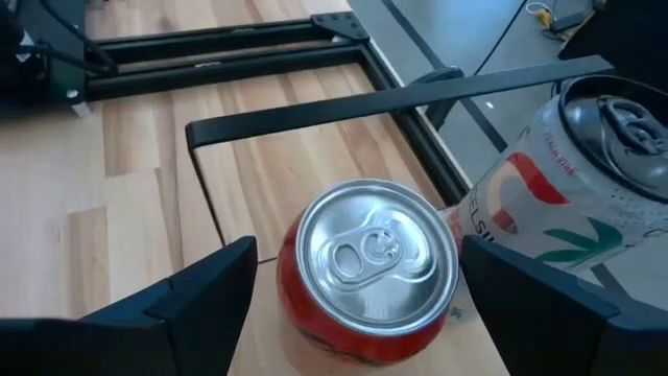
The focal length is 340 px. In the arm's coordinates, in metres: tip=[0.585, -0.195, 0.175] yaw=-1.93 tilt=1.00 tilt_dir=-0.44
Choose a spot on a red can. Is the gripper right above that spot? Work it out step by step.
Red can: at (376, 261)
Where the gripper would land: (362, 250)
Gap right in the picture ≈ 0.004 m
Gap up in the picture ≈ -0.003 m
Picture right, in the arm's axes = (cos(yaw), sin(yaw)) = (cos(-1.93), sin(-1.93)) = (-0.352, -0.936)
Picture up, in the arm's axes = (-sin(yaw), cos(yaw)) = (0.936, -0.352)
Move = gap right * picture right + gap up * picture up = 0.004 * (-0.352, -0.936) + (-0.003) * (0.936, -0.352) = (-0.004, -0.003) m
Goal = tip + move = (0.585, -0.195) + (-0.004, -0.003) = (0.581, -0.198) m
Length of the move = sqrt((-0.004)^2 + (-0.003)^2) = 0.005 m
Lined up (within 0.02 m)? 0.005 < 0.02, so yes
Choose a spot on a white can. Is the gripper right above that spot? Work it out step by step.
White can: at (579, 178)
Where the gripper would land: (362, 250)
Gap right in the picture ≈ 0.063 m
Gap up in the picture ≈ 0.014 m
Picture right, in the arm's axes = (cos(yaw), sin(yaw)) = (cos(-1.93), sin(-1.93)) = (-0.352, -0.936)
Picture up, in the arm's axes = (-sin(yaw), cos(yaw)) = (0.936, -0.352)
Move = gap right * picture right + gap up * picture up = 0.063 * (-0.352, -0.936) + 0.014 * (0.936, -0.352) = (-0.009, -0.064) m
Goal = tip + move = (0.585, -0.195) + (-0.009, -0.064) = (0.576, -0.259) m
Length of the move = sqrt((-0.009)^2 + (-0.064)^2) = 0.065 m
Lined up (within 0.02 m)? 0.065 >= 0.02, so no
